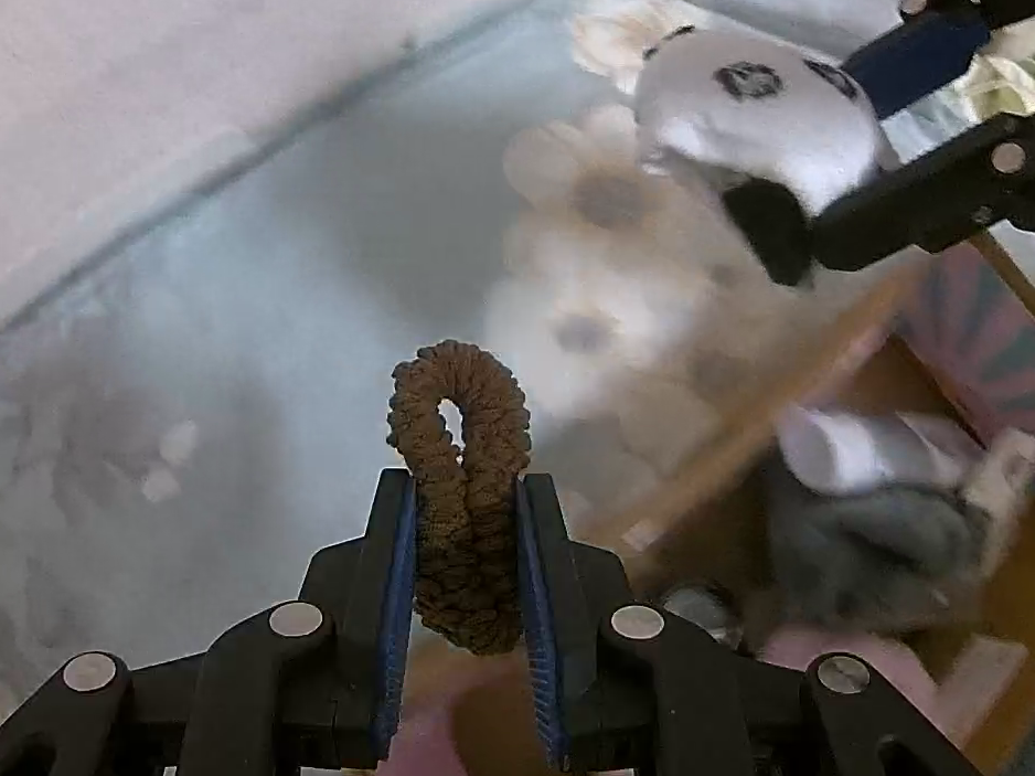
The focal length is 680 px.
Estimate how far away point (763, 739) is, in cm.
6.5
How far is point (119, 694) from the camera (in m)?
0.065
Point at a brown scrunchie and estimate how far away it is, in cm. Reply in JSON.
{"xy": [468, 599], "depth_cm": 11.9}
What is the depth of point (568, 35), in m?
0.389
